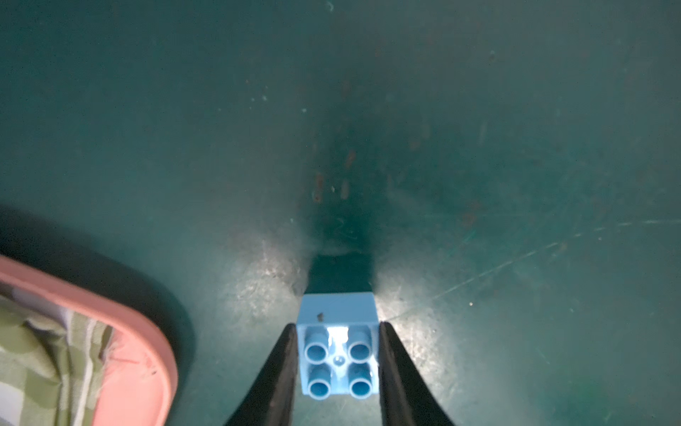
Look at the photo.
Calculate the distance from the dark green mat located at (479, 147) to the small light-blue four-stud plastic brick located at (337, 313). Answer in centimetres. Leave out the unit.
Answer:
7.8
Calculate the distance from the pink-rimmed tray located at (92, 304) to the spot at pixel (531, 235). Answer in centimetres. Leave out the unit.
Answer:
18.0
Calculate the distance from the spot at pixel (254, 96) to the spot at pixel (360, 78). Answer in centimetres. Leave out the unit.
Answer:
3.9
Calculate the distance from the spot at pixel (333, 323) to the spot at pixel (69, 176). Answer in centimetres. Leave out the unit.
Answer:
11.8
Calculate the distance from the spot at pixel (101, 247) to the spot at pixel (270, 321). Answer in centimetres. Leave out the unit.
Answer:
7.9
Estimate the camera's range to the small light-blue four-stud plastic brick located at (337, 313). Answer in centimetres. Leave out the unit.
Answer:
9.0
